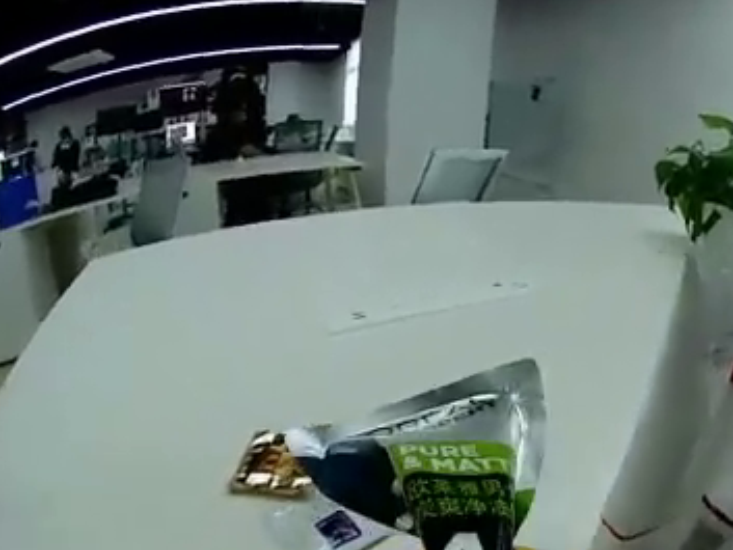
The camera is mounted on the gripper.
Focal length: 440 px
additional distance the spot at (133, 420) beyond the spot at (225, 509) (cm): 9.5
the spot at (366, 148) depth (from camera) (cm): 309.6
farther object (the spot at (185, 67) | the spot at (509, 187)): spot at (185, 67)
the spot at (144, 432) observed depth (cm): 33.3
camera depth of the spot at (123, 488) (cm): 27.1
